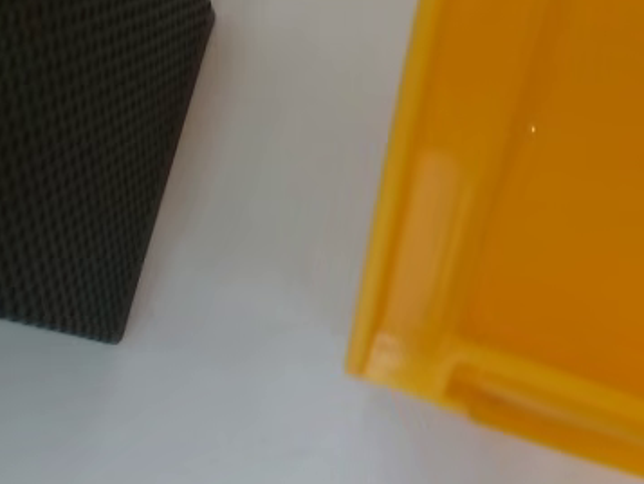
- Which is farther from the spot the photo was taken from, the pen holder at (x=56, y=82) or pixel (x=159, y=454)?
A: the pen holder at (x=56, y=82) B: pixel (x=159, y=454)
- B
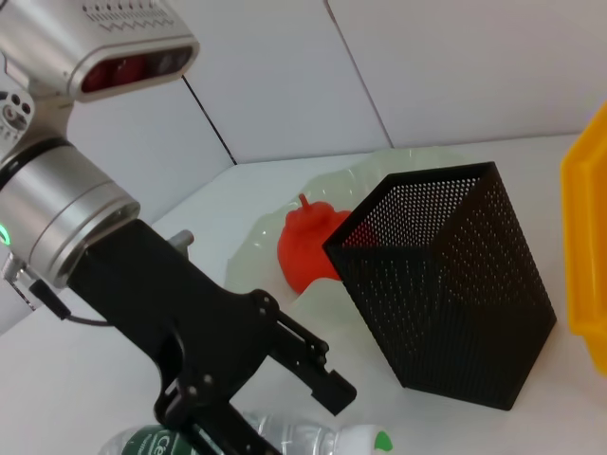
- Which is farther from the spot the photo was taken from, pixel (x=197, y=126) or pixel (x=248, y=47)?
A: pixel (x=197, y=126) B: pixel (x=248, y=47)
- A
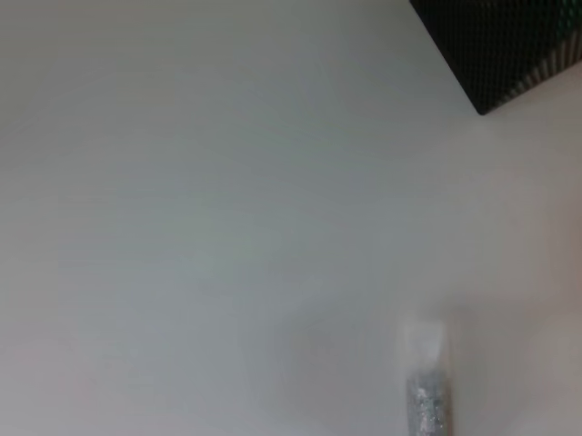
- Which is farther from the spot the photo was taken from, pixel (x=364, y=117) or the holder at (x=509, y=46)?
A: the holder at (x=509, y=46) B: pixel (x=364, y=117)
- B
